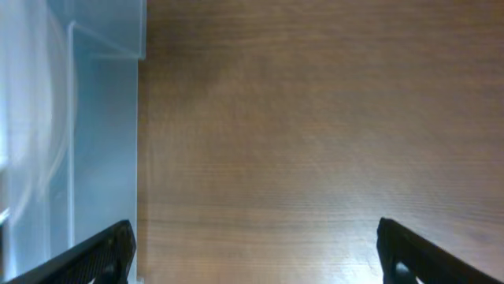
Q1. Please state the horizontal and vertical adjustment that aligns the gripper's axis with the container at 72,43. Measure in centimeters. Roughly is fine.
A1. 16 centimeters to the left / 6 centimeters up

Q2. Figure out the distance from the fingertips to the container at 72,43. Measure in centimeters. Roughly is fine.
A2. 24 centimeters

